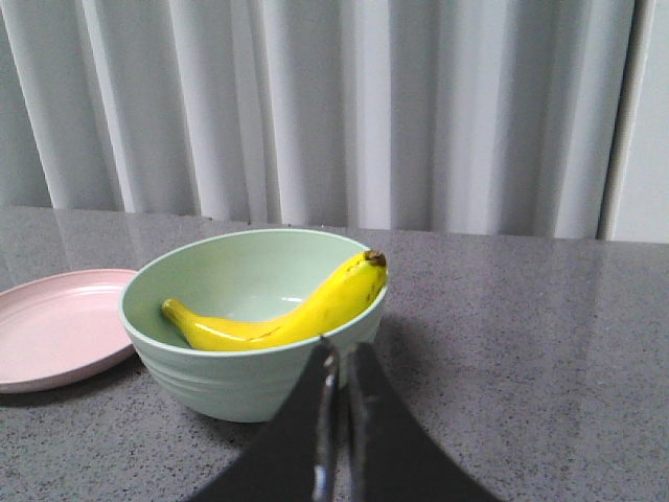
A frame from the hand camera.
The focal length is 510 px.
Q1. Compute the depth of point (x=310, y=323) in camera coordinates. I need it in centimeters. Digits only.
A1. 36.5

Q2. the camera and point (x=628, y=179) less than 90 cm apart? Answer yes or no.
A2. Yes

Q3. Find the distance between point (x=482, y=147) and the camera. I need it in centimeters. Digits only.
A3. 64.8

Q4. How far is point (x=253, y=136) from me, looking through this camera (centimeters)? Digits only.
A4. 73.3

Q5. Checking: how far is point (x=253, y=136) from point (x=471, y=85) (centimeters)? Digits only.
A5. 30.7

Q6. Need depth of point (x=303, y=223) from the camera. I need it in centimeters. Digits only.
A6. 76.3

Q7. What depth would a depth sensor at the camera report for point (x=471, y=85) (centimeters)? Digits only.
A7. 62.3

